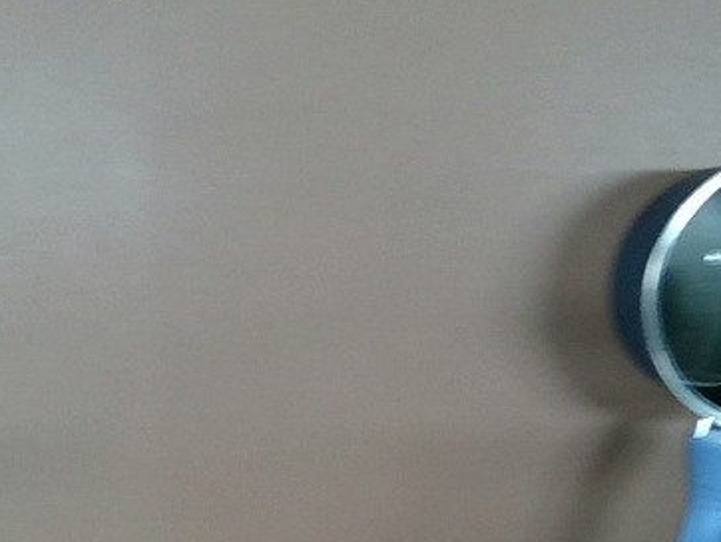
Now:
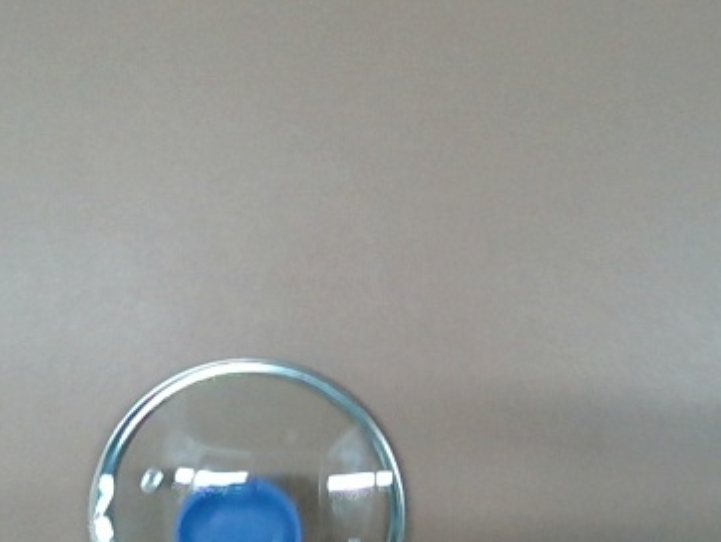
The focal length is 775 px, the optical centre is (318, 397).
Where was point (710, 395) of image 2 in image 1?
[400, 101]
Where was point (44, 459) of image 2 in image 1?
out of view
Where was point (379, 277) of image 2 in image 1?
[122, 15]
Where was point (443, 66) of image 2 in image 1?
out of view
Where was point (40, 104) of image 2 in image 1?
out of view
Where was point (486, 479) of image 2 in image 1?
[224, 182]
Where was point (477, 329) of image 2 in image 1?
[206, 55]
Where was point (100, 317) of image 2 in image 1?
out of view
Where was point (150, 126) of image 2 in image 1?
out of view
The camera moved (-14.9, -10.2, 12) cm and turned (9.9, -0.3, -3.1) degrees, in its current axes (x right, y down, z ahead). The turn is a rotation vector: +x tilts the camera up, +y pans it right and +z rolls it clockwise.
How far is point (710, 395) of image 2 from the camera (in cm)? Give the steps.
In image 1: (400, 101)
Lens distortion: small
With the camera's turn undone = (400, 101) rotated by (-9.9, 0.3, 3.1) degrees = (412, 251)
Disparity in x = 412 - 710 = -298 px
Pixels from centre = 412 - 318 = 94 px
Depth = (focal length * move right - pixels from centre * move ahead) / disparity = (775 * (-14.9) - 94 * 12) / (-298) = (-11547.5 - 1128) / (-298) = -12675.5 / (-298) = 42.5 cm
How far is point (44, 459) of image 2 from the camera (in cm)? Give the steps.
In image 1: out of view, so can't triangulate
Depth by eye: about 43.0 cm
